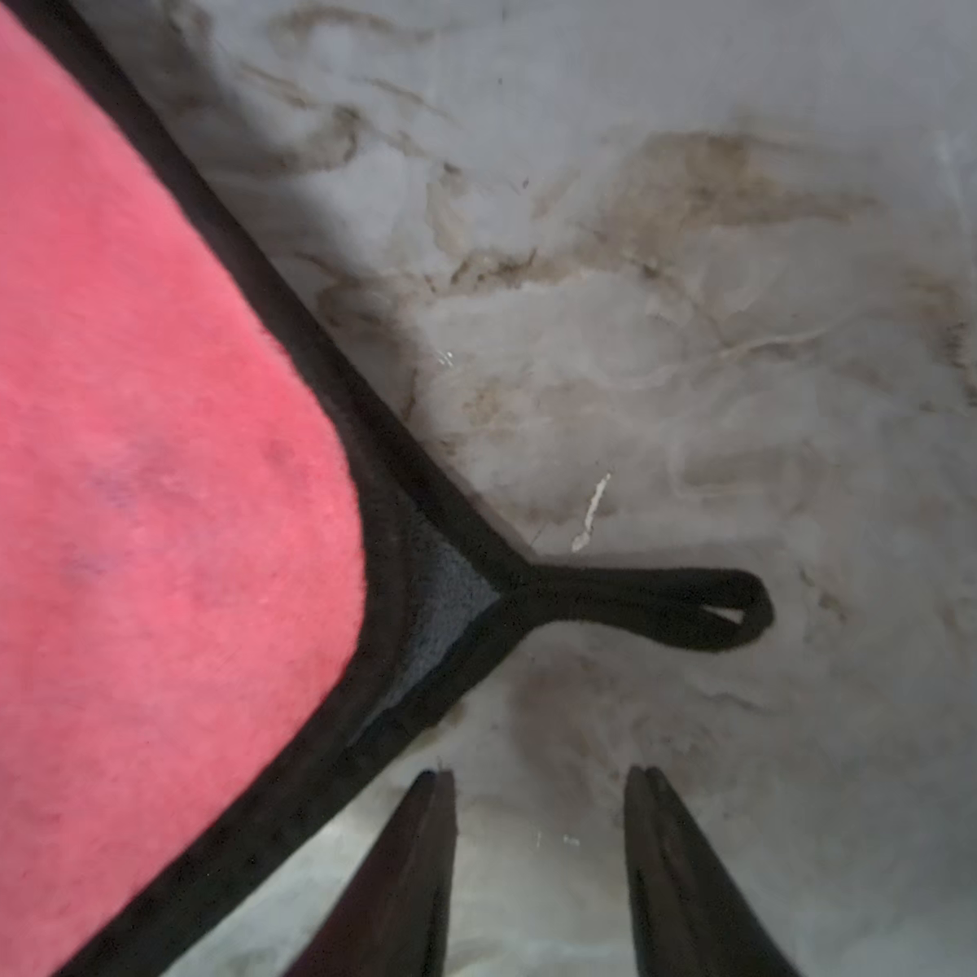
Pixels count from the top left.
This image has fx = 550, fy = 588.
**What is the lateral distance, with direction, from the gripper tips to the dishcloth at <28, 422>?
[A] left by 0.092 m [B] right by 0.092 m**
A

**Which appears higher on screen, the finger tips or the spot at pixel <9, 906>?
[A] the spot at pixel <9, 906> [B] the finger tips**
B

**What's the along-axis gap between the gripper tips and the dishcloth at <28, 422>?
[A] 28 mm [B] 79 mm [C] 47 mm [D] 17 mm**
A

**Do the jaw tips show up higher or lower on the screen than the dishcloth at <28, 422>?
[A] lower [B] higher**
A

